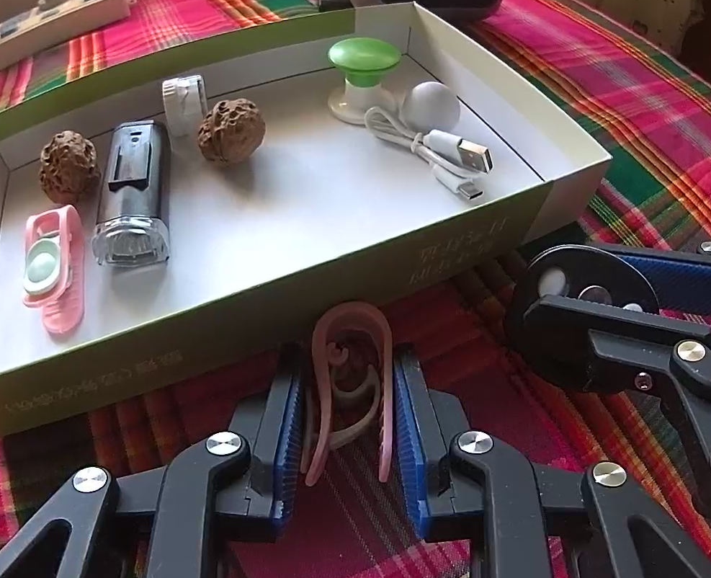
Between the spot at (343, 534) and the spot at (415, 128), the object deeper in the scene is the spot at (415, 128).
The spot at (605, 439) appears at a camera distance of 120 millimeters.
In this image, the depth of the spot at (597, 65) is roughly 260 millimeters.
Looking through the camera, the spot at (341, 480) is about 114 millimeters away.
The distance from the spot at (529, 472) to the spot at (343, 534) is 58 millimeters.
Checking the spot at (312, 110) against the spot at (529, 472), the one with less depth is the spot at (529, 472).
The segment joining the spot at (312, 110) and the spot at (597, 65) has a length of 222 millimeters.
